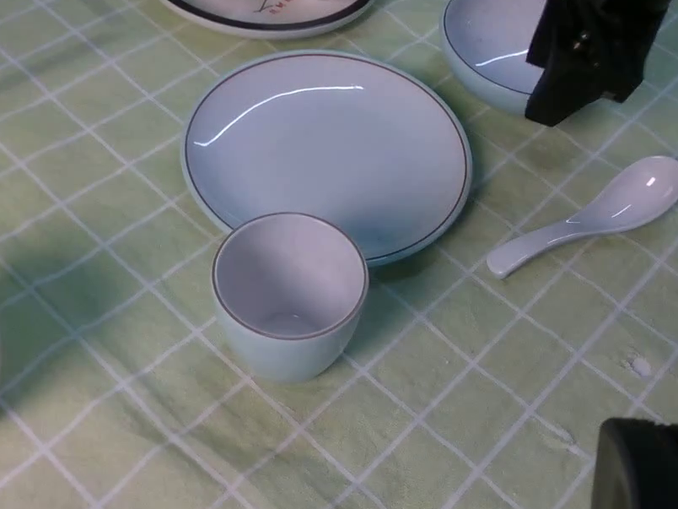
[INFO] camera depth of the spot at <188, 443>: 14.8 inches.
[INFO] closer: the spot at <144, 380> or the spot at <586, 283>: The spot at <144, 380>.
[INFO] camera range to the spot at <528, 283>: 17.9 inches.
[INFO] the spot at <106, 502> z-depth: 14.1 inches.
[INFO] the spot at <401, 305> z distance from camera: 17.2 inches.
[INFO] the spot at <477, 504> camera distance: 14.7 inches.
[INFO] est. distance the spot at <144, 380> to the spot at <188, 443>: 1.7 inches.
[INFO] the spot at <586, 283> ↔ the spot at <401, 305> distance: 4.6 inches.
